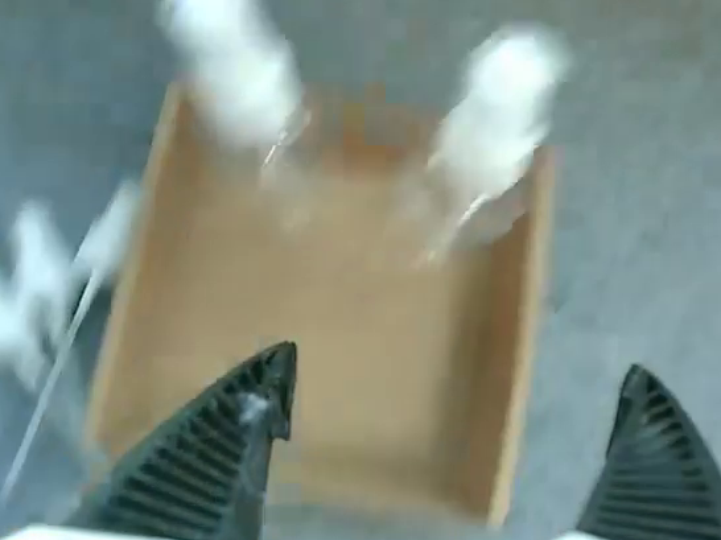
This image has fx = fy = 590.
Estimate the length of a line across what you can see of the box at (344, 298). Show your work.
Real size: about 15.1 cm
Edges: (128, 257), (533, 334)
Size in pixels = sqrt((533 - 128)^2 + (334 - 257)^2) = 412 px
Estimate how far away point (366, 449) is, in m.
0.25
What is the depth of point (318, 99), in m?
0.24
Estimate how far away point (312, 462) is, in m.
0.25
